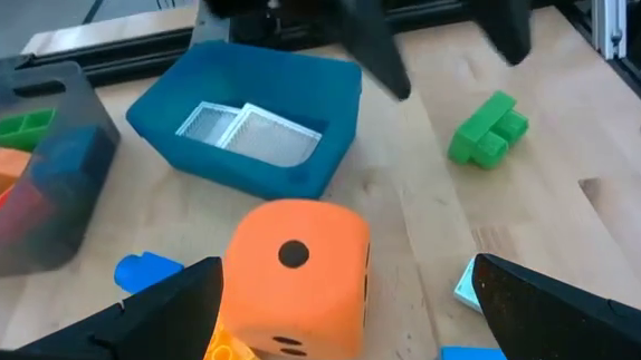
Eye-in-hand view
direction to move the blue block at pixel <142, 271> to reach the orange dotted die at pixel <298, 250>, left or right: right
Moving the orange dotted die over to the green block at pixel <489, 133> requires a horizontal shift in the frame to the right.
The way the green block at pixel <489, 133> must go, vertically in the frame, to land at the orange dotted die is down.
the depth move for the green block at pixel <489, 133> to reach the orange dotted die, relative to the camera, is closer
